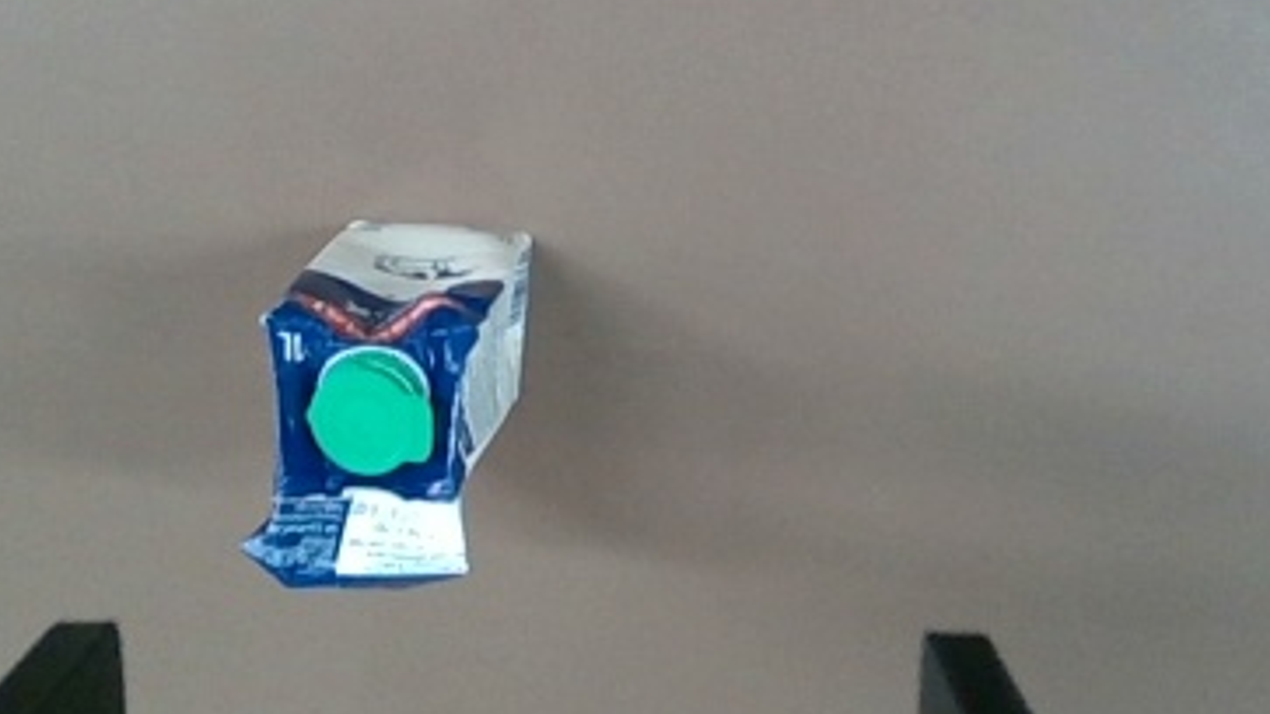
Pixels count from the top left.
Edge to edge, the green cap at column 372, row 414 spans 0.034 m.
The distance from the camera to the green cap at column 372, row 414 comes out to 0.367 m.
